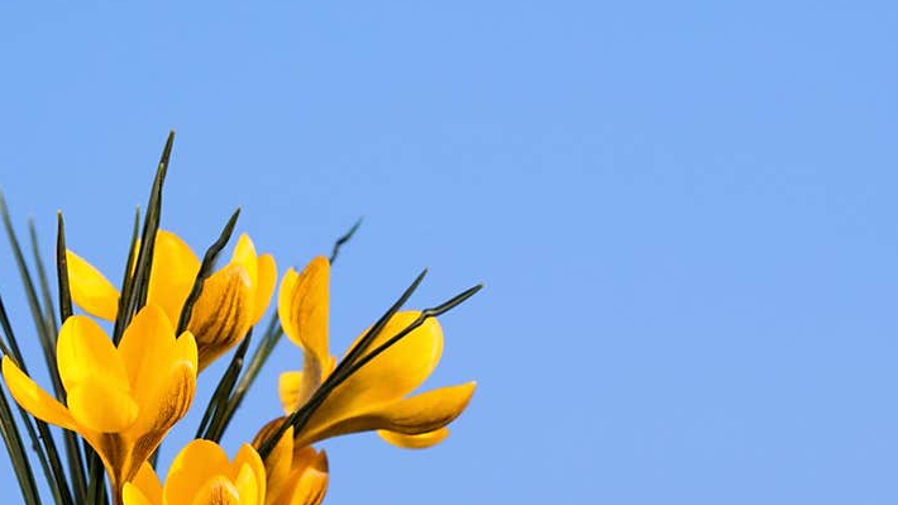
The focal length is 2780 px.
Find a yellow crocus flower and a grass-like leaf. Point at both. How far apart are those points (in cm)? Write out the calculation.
Yellow crocus flower: at (176, 285), depth ≈ 49.2 cm
Grass-like leaf: at (143, 249), depth ≈ 49.1 cm
Gap across the image ≈ 0.9 cm
Depth gap = 49.2 - 49.1 = 0.1 cm
Total distance = sqrt(gap across the image^2 + depth gap^2) = sqrt(0.9^2 + 0.1^2) = 0.9 cm
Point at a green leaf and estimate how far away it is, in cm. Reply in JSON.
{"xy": [3, 423], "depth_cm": 48.6}
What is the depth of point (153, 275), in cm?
49.3
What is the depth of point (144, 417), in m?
0.46
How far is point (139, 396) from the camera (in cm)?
46.2
